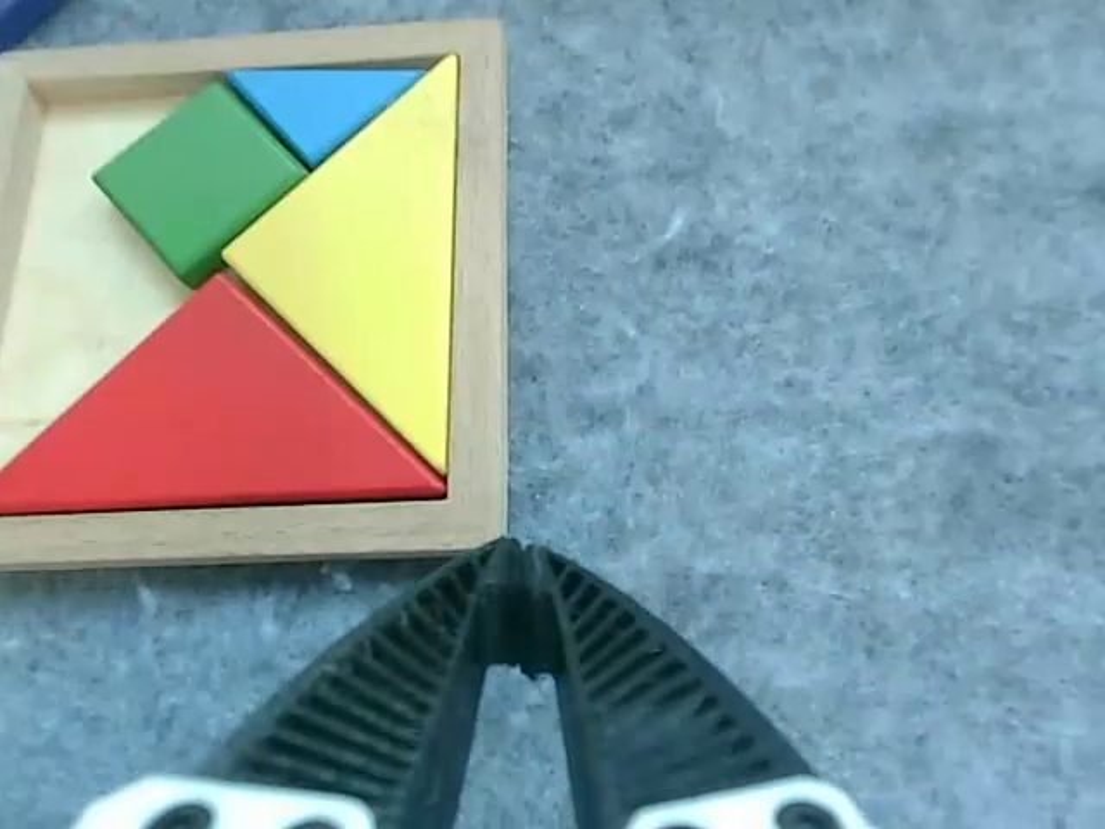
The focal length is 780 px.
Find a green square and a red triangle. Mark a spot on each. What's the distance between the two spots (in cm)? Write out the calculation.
Green square: at (194, 182), depth ≈ 16.3 cm
Red triangle: at (220, 413), depth ≈ 14.8 cm
Difference across the image ≈ 5.0 cm
Depth difference = 16.3 − 14.8 = 1.5 cm
Straight-line distance = √(difference across the image² + depth difference²) = √(5.0² + 1.5²) = 5.2 cm
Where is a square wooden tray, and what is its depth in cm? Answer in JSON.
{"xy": [75, 104], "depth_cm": 17.9}
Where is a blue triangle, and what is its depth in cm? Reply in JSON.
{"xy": [316, 107], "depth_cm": 16.8}
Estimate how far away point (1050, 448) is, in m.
0.15
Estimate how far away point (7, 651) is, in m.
0.15
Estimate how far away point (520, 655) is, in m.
0.12
